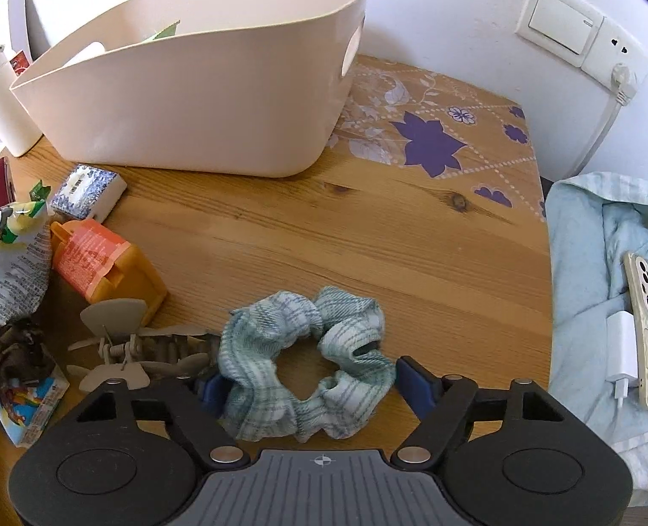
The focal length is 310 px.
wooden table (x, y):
367,228
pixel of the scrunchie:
303,365
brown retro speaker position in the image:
Not found.
